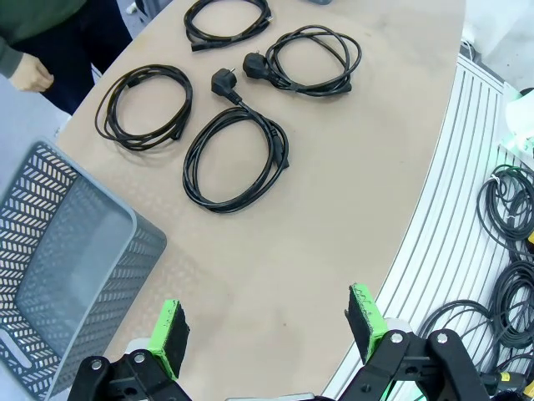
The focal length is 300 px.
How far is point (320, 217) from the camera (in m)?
0.421
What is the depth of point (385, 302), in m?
0.531
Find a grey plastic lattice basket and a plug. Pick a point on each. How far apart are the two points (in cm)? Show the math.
Grey plastic lattice basket: at (80, 254), depth ~ 40.6 cm
Plug: at (223, 79), depth ~ 43.6 cm
Difference in the image plane ~ 35.1 cm
Depth difference = 43.6 - 40.6 = 3.0 cm
Total distance = sqrt(difference in the image plane**2 + depth difference**2) = sqrt(35.1**2 + 3.0**2) = 35.2 cm
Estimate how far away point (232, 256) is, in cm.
40.9
